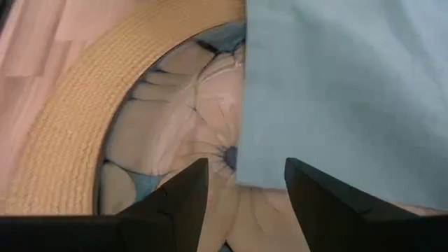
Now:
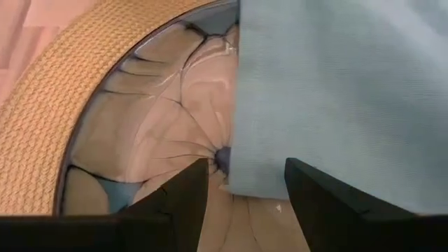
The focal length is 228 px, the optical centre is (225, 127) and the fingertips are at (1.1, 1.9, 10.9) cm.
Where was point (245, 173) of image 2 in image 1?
[250, 169]
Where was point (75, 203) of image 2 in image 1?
[108, 192]
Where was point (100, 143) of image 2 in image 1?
[130, 141]
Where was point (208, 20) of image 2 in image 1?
[219, 38]
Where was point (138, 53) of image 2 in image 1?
[160, 66]
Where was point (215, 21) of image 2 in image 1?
[225, 39]
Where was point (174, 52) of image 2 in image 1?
[190, 66]
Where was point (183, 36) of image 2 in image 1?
[197, 52]
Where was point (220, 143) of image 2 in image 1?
[229, 144]
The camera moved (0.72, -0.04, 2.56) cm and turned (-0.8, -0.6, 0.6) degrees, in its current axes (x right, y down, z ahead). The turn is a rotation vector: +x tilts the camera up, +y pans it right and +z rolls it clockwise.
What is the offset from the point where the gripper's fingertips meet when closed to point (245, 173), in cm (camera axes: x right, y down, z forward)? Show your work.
Same point in image 1: (250, 169)
Lens distortion: small, but there's too little parallax to triangulate reliably
Depth by eye ~ 11.6 cm
Right of the camera = (x - centre x) * depth / focal length = (245 - 225) * 11.6 / 228 = 1.0 cm
Down from the camera = (y - centre y) * depth / focal length = (173 - 127) * 11.6 / 228 = 2.3 cm
From the fingertips = (right, down, depth) - fingertips = (1.0, 2.3, 11.6) - (1.1, 1.9, 10.9) = (-0.1, 0.4, 0.7) cm
Is that point where the fingertips would close? yes
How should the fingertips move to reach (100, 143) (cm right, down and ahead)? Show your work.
Same point in image 1: (130, 141)
Lens distortion: small
Corrected for the turn = (130, 141) rotated by (0.8, 0.6, -0.6) degrees = (133, 139)
Shift in x = 133 - 100 = 33 px
Pixels from centre = 133 - 225 = -92 px
Depth = (focal length * move right - pixels from centre * move ahead) / shift = (228 * 0.72 - (-92) * 2.56) / 33 = (164.16 - (-235.52)) / 33 = 399.68 / 33 = 12.1 cm
Right of the camera = (x - centre x) * depth / focal length = (100 - 225) * 12.1 / 228 = -6.6 cm
Down from the camera = (y - centre y) * depth / focal length = (143 - 127) * 12.1 / 228 = 0.8 cm
From the fingertips = (right, down, depth) - fingertips = (-6.6, 0.8, 12.1) - (1.1, 1.9, 10.9) = (-7.7, -1.1, 1.2) cm
Is that point where the fingertips would close? no
